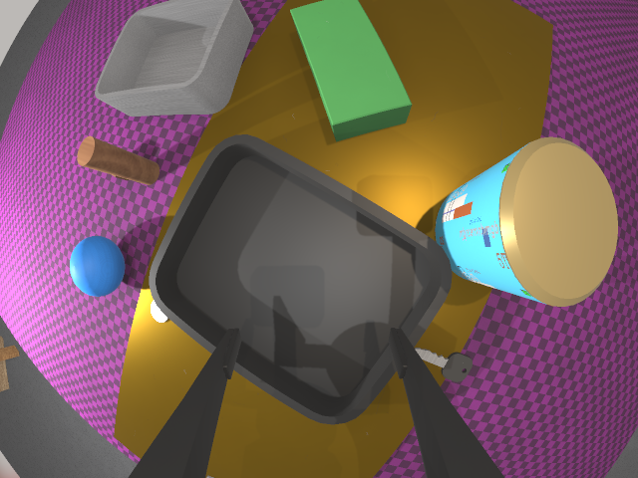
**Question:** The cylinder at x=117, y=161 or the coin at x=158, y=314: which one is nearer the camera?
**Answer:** the cylinder

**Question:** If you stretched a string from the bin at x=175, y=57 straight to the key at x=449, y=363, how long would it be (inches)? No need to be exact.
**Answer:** 15 in

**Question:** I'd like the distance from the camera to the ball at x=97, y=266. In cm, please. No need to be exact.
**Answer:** 19 cm

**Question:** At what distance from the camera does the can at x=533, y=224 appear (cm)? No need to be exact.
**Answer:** 9 cm

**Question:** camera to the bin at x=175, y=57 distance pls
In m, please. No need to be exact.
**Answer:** 0.24 m

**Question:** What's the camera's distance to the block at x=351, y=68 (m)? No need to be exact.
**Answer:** 0.18 m

